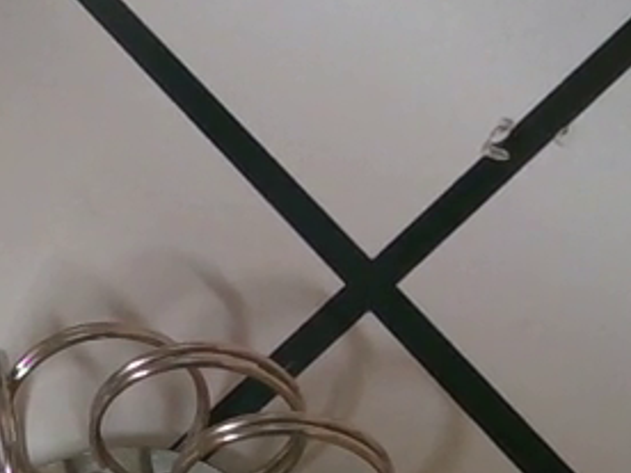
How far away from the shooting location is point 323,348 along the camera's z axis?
101 mm

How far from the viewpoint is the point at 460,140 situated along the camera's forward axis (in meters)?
0.10

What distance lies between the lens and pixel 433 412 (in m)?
0.10

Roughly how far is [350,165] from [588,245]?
2.7 cm

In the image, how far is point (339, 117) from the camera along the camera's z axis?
0.11m

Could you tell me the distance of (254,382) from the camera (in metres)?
0.10

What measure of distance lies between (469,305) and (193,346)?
3.1 cm

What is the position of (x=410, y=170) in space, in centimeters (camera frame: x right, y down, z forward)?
(1.0, -0.7, 10.3)

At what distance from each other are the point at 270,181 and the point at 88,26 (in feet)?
0.10

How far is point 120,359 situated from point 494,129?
0.164ft

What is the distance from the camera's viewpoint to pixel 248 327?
0.338 feet

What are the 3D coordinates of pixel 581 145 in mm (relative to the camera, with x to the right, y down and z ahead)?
(28, -10, 101)

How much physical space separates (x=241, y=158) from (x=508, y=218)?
0.102ft

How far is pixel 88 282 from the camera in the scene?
107 millimetres

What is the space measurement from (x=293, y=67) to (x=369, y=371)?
0.119ft

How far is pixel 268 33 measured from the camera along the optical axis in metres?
0.11

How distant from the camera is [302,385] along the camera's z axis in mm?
101

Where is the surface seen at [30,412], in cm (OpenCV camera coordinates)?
(-3.5, 2.1, 10.6)
